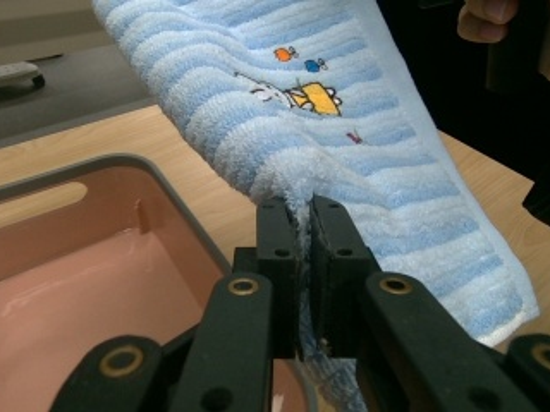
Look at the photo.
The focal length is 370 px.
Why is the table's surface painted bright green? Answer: The table's surface isn't green; it is a light wood colour.
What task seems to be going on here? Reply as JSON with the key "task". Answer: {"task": "handling a towel with a gripper"}
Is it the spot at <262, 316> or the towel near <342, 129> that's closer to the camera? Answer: the spot at <262, 316>
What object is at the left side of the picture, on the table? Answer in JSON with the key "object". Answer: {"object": "pink tray with a grey rim"}
